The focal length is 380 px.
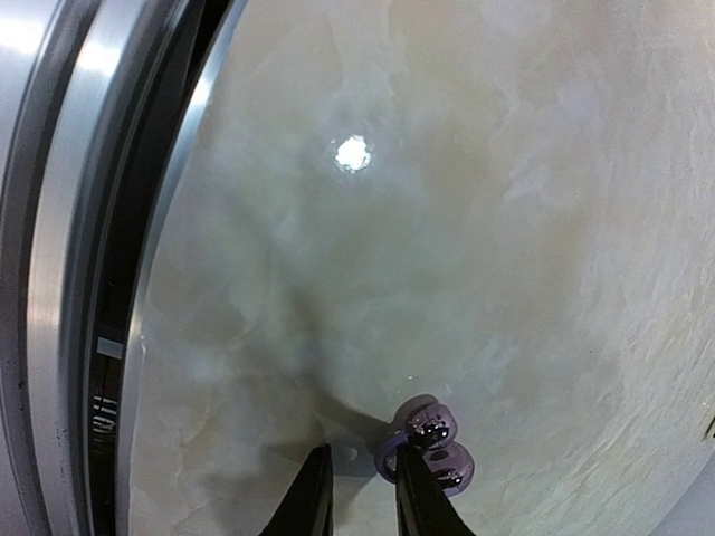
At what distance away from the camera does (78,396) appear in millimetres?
70

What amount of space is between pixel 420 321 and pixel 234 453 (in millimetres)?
57

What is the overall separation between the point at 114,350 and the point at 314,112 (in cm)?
6.4

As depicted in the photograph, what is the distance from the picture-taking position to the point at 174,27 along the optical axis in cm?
5.3

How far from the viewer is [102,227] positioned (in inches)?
2.47

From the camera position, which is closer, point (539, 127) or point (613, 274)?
point (539, 127)

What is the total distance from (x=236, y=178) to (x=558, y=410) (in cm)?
13.1

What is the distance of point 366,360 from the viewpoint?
0.283ft

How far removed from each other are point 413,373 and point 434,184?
4.6cm

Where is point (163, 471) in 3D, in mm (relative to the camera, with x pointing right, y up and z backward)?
(-51, -54, -81)

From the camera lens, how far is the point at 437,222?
0.08 meters

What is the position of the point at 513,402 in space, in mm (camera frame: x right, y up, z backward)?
(49, -43, -110)

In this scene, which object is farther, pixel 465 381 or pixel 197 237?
pixel 465 381

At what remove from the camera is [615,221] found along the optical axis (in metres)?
0.10

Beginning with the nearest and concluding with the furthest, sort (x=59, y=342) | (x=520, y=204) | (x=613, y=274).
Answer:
(x=59, y=342), (x=520, y=204), (x=613, y=274)

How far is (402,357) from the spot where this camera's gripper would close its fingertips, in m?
0.03

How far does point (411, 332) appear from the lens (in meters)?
0.09

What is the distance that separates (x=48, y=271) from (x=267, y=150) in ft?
0.16

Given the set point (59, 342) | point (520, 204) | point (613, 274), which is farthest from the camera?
point (613, 274)

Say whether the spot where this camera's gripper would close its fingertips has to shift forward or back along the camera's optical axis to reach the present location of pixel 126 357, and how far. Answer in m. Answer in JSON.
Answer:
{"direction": "back", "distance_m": 0.023}

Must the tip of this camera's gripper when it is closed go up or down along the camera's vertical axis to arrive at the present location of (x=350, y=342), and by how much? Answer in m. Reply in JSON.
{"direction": "up", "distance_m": 0.036}

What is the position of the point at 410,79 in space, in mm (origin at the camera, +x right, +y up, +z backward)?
(10, 36, -68)

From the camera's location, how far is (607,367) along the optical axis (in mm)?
124

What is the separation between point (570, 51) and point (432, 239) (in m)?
0.06

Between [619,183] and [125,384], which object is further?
[619,183]

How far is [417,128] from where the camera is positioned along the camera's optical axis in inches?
2.82

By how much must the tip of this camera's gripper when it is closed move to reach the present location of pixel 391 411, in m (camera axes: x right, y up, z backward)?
(0.007, 0.015, -0.001)
